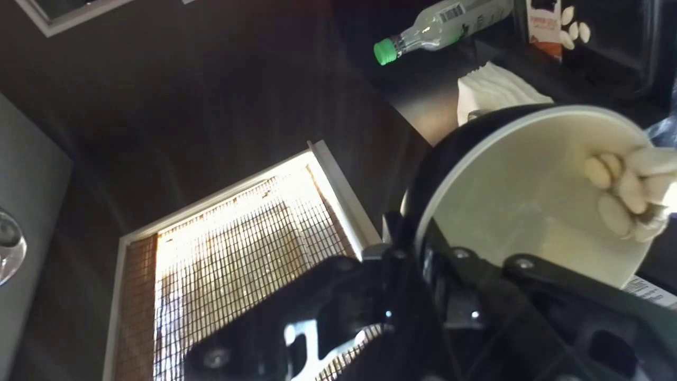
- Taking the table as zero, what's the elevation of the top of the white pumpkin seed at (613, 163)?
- 160 mm
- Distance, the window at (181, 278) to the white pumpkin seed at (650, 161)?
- 1932 mm
